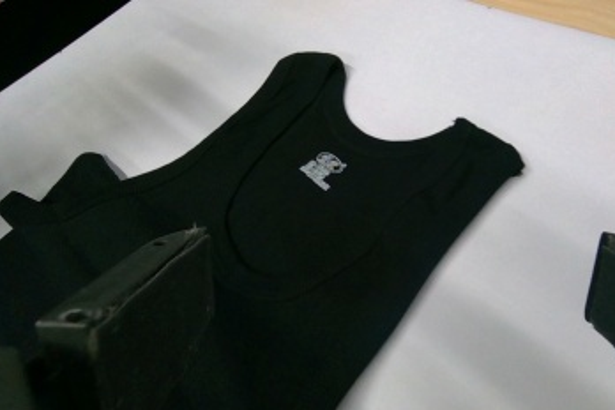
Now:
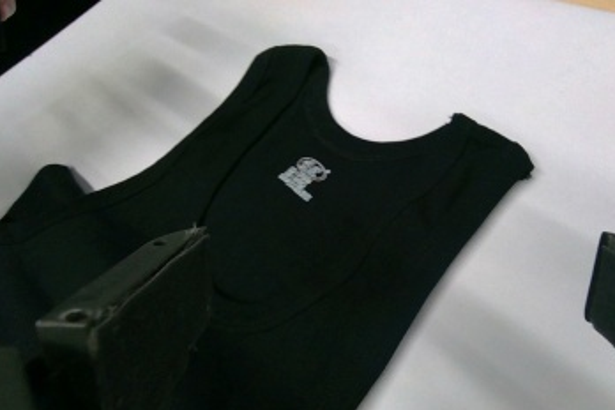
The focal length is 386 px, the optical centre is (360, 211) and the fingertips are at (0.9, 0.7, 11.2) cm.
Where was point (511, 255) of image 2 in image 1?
[503, 242]
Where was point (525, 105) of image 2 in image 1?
[519, 112]
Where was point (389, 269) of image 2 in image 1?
[396, 251]
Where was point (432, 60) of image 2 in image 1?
[438, 70]
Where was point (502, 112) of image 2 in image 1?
[500, 117]
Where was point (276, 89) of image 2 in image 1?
[298, 90]
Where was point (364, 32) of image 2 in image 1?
[377, 43]
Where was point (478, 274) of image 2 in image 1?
[473, 259]
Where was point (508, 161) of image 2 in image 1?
[502, 160]
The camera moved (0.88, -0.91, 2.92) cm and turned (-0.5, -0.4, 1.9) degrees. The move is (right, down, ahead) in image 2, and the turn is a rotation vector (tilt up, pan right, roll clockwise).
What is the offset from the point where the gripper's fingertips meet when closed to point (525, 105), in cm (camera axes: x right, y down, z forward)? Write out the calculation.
Match in image 1: (519, 112)
Lens distortion: small
Corrected for the turn = (519, 112) rotated by (0.5, 0.4, -1.9) degrees = (519, 103)
Disparity in x = 519 - 525 = -6 px, too small to triangulate
Estimated depth: about 21.4 cm
Right of the camera: about 9.3 cm
Down from the camera: about -6.0 cm
From the fingertips = (right, down, depth) - fingertips = (9.3, -6.0, 21.4) - (0.9, 0.7, 11.2) = (8.4, -6.7, 10.2) cm
Would closing now pinch that exact spot? no
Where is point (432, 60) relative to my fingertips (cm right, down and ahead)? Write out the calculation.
Match in image 1: (438, 70)
Lens distortion: small
Corrected for the turn = (438, 70) rotated by (0.5, 0.4, -1.9) degrees = (436, 63)
Disparity in x = 436 - 432 = 4 px, too small to triangulate
Estimated depth: about 25.0 cm
Right of the camera = (x - centre x) * depth / focal length = (432 - 360) * 25.0 / 386 = 4.7 cm
Down from the camera = (y - centre y) * depth / focal length = (60 - 211) * 25.0 / 386 = -9.8 cm
From the fingertips = (right, down, depth) - fingertips = (4.7, -9.8, 25.0) - (0.9, 0.7, 11.2) = (3.8, -10.5, 13.8) cm
Would closing now pinch that exact spot? no
